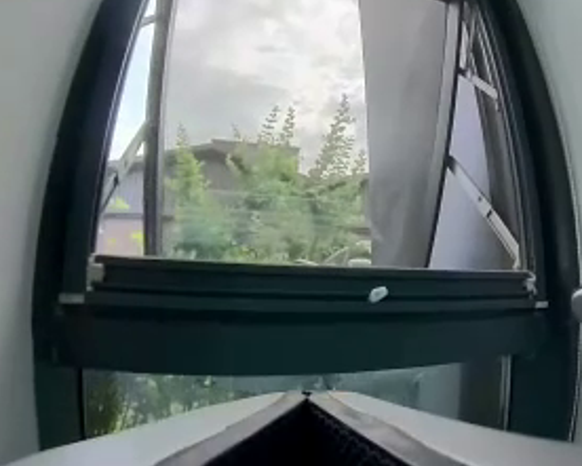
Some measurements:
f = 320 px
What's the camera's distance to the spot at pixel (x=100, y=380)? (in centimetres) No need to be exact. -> Around 41cm.
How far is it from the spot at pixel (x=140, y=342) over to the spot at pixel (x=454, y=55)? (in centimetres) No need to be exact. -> About 85cm apart.
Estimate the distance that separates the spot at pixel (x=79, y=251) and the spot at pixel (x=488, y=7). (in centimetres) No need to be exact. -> Best guess: 88cm.
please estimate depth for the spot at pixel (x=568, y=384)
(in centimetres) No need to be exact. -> Around 40cm.
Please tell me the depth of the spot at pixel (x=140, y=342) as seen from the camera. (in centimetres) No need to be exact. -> That's 33cm.
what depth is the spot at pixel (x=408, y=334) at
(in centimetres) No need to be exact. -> About 40cm.
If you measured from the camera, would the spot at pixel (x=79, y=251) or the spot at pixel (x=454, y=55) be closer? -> Looks like the spot at pixel (x=79, y=251).
